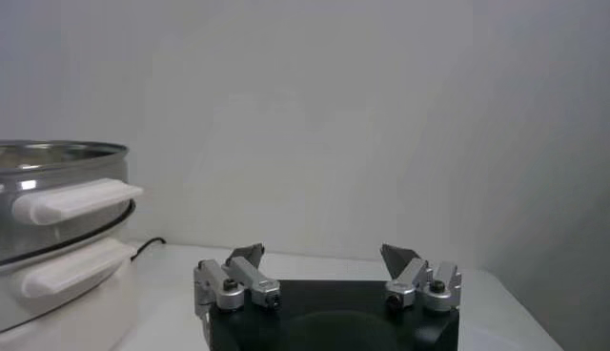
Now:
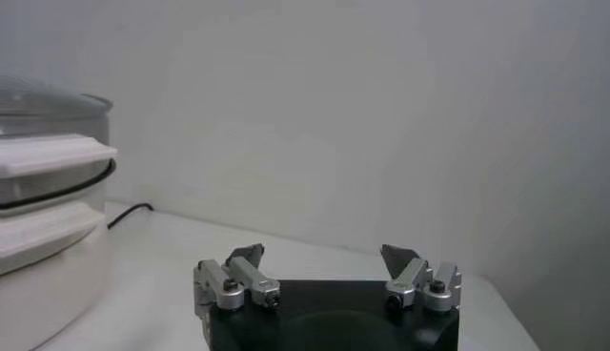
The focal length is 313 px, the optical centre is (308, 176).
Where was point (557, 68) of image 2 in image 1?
[522, 72]
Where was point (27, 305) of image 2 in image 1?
[73, 336]
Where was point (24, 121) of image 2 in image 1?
[65, 173]
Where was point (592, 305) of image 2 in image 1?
[592, 286]
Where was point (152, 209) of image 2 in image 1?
[165, 242]
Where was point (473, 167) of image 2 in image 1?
[461, 169]
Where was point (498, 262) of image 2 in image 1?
[497, 255]
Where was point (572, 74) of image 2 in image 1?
[537, 76]
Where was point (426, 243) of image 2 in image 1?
[428, 245]
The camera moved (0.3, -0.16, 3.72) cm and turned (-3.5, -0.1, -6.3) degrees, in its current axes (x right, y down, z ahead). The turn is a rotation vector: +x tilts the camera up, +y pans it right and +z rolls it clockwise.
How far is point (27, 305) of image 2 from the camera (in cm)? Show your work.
Match in image 1: (73, 336)
Lens distortion: small
Without the rotation = (73, 336) rotated by (3.5, 0.1, 6.3) degrees = (65, 287)
Disparity in x = 65 - 27 = 38 px
Pixels from centre = 65 - 308 = -243 px
Depth = (focal length * move right - pixels from centre * move ahead) / disparity = (313 * 0.3 - (-243) * 3.72) / 38 = (93.9 - (-903.96)) / 38 = 997.86 / 38 = 26.3 cm
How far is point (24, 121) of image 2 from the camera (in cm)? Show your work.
Match in image 1: (65, 173)
Lens distortion: small
Without the rotation = (65, 173) rotated by (3.5, 0.1, 6.3) degrees = (68, 127)
Disparity in x = 68 - 24 = 44 px
Pixels from centre = 68 - 308 = -240 px
Depth = (focal length * move right - pixels from centre * move ahead) / disparity = (313 * 0.3 - (-240) * 3.72) / 44 = (93.9 - (-892.8)) / 44 = 986.7 / 44 = 22.4 cm
